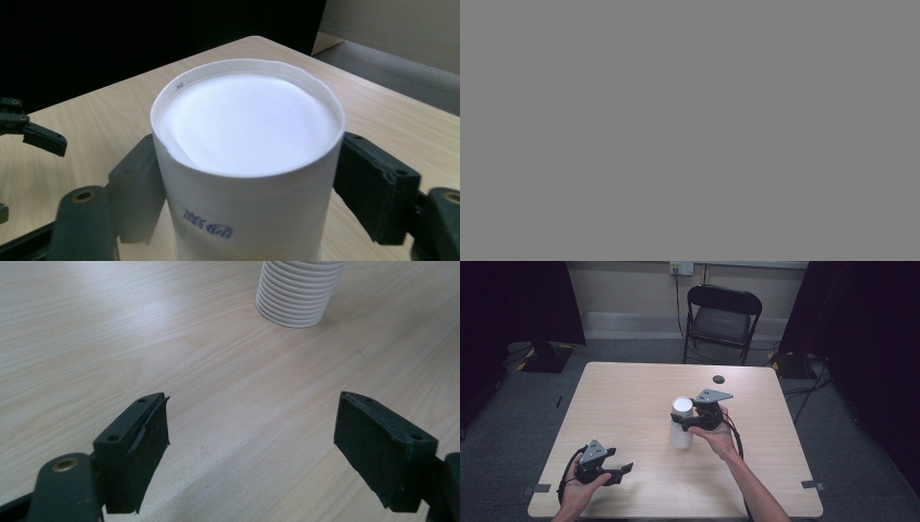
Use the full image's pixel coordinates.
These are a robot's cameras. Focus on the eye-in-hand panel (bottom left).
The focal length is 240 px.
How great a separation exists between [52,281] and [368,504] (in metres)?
0.34

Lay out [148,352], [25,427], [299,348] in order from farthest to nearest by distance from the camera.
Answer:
[299,348], [148,352], [25,427]

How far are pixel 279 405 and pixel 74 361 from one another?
164 mm

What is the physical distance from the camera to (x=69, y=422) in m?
0.16

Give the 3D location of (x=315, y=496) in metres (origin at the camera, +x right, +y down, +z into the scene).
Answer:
(0.051, 0.063, 0.145)

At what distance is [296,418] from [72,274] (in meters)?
0.28

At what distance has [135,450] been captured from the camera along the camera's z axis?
0.07 metres

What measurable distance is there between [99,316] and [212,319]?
10.6 centimetres

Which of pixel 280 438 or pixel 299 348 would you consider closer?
pixel 280 438

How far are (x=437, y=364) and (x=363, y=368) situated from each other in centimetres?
8.0

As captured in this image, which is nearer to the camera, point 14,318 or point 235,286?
point 14,318

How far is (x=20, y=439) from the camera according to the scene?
0.486 feet

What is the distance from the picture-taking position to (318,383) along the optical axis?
0.654 ft

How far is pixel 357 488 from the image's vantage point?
5.91 inches

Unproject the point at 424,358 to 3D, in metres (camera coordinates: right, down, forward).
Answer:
(0.190, -0.032, 0.234)

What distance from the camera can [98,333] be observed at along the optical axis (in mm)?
211

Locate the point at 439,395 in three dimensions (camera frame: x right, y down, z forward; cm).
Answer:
(17.9, 0.3, 20.6)

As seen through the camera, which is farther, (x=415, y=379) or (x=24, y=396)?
(x=415, y=379)

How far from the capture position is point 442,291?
1.066 feet

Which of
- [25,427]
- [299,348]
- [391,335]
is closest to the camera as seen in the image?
[25,427]

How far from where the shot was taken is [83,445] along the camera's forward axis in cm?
15.0

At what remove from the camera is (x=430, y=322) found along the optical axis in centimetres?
27.4

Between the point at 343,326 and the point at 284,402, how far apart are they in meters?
0.13
